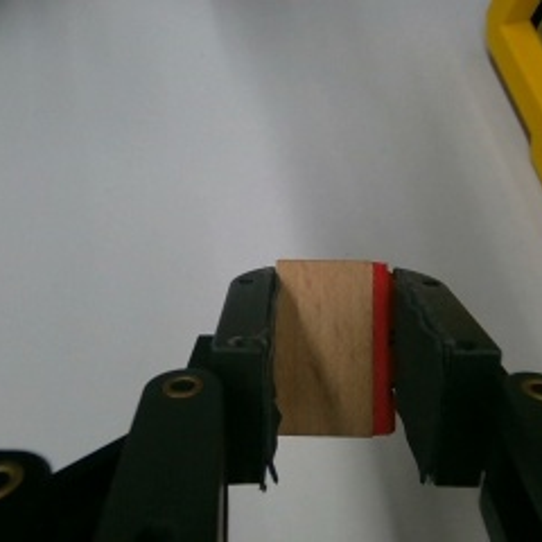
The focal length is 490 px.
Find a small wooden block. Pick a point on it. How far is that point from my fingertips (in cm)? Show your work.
Where the fingertips would meet: pixel (322, 299), depth ~ 11.2 cm
Small wooden block: pixel (326, 294), depth ~ 9.0 cm
Forward = object depth - fingertip depth = 9.0 - 11.2 = -2.2 cm
Right of the fingertips ~ -0.1 cm
Down from the fingertips ~ -0.2 cm
Total distance = sqrt(forward**2 + right**2 + down**2) = sqrt((-2.2)**2 + (-0.1)**2 + (-0.2)**2) = 2.2 cm
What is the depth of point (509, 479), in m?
0.066
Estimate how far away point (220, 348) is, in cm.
7.1
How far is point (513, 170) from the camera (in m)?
0.241
